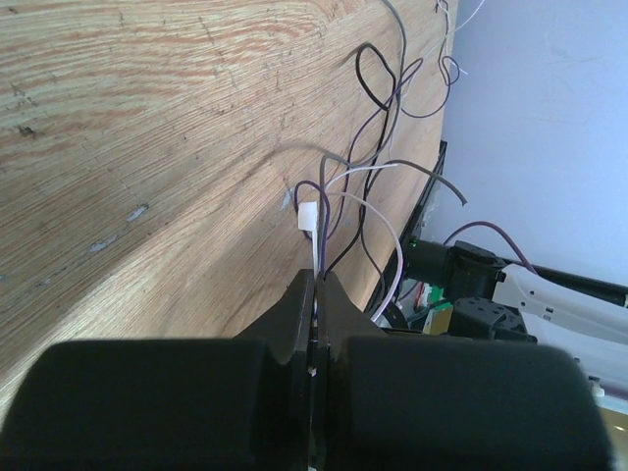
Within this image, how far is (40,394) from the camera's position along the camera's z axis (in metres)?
0.03

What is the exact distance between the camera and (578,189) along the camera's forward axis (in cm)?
72.2

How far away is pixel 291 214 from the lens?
23.7cm

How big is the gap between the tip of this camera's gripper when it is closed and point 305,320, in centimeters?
5.7

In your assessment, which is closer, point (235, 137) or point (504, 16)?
point (235, 137)

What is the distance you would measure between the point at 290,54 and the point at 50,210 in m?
0.14

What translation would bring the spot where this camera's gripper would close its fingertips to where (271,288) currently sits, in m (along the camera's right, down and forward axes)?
(-0.020, 0.014, 0.083)

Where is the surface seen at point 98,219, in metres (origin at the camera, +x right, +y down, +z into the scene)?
(-0.067, -0.005, 0.118)

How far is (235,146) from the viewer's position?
171mm

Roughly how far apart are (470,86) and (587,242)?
40.3 cm

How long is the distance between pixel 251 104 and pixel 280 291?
0.388 ft

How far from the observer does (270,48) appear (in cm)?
17.8

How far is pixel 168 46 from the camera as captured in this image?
12.6 cm

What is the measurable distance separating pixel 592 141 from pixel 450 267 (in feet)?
1.23

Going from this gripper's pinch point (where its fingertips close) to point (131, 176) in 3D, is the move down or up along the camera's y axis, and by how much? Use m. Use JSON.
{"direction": "up", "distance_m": 0.038}

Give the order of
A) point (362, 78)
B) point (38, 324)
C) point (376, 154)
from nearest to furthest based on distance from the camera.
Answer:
1. point (38, 324)
2. point (362, 78)
3. point (376, 154)

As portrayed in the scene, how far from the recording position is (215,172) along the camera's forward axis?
0.16 m

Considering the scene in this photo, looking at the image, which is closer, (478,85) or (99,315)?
(99,315)

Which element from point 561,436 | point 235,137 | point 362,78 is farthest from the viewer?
point 362,78

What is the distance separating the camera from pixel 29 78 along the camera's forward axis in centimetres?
9.2

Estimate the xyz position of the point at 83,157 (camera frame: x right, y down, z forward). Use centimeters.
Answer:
(-6.6, -2.3, 10.9)

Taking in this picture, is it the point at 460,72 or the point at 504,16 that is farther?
the point at 460,72

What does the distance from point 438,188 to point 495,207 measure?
0.13 m

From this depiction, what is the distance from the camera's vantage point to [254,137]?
183 mm

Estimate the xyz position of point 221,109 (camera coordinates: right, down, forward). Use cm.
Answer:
(-3.8, -5.2, 15.7)

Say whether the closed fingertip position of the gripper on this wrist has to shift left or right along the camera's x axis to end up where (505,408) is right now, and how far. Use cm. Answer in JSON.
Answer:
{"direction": "right", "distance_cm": 2.2}

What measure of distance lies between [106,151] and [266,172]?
0.304 ft
